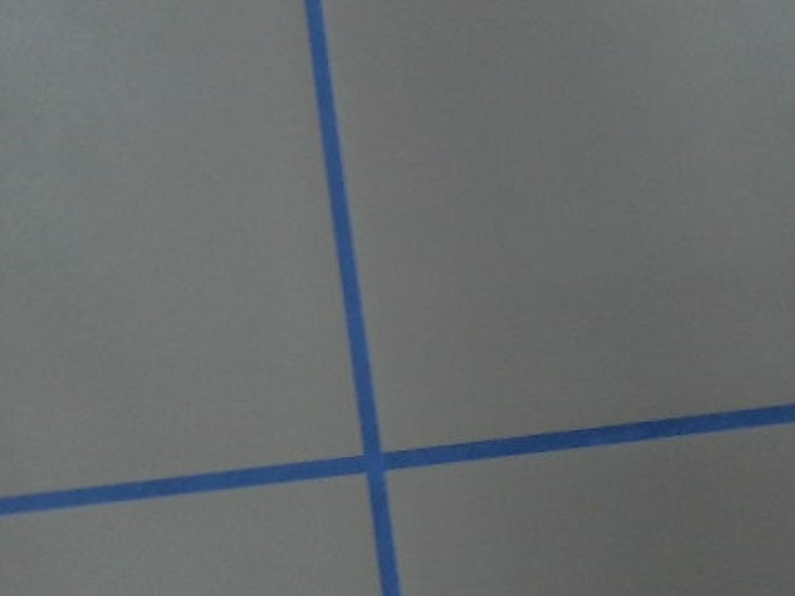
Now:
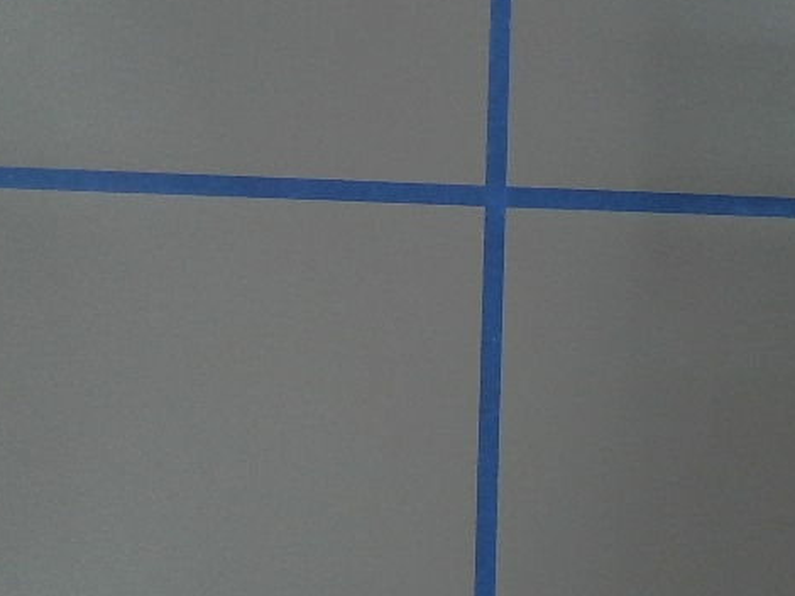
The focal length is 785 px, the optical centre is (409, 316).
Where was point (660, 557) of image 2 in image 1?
out of view
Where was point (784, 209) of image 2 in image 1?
[634, 433]
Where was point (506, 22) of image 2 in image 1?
[361, 311]
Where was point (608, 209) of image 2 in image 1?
[474, 458]
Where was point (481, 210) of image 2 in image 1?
[363, 476]
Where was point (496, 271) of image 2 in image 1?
[384, 529]
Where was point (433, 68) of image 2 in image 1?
[305, 361]
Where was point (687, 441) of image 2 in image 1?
out of view
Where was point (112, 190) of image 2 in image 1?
[54, 508]
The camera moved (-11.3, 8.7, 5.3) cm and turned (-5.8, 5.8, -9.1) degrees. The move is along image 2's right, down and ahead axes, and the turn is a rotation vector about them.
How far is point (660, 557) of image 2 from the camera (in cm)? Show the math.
In image 1: out of view, so can't triangulate
Depth ≈ 38.1 cm
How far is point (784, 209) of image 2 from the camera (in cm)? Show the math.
In image 1: (634, 433)
Lens distortion: small
Without the rotation = (634, 433) rotated by (5.8, -5.8, 9.1) degrees = (534, 378)
Disparity in x = 534 − 784 = -250 px
Pixels from centre = 534 − 409 = 125 px
Depth = (focal length × move right − pixels from centre × move ahead) ÷ disparity = (785 × (-11.3) − 125 × 5.3) ÷ (-250) = (-8870.5 − 662.5) ÷ (-250) = -9533 ÷ (-250) = 38.1 cm
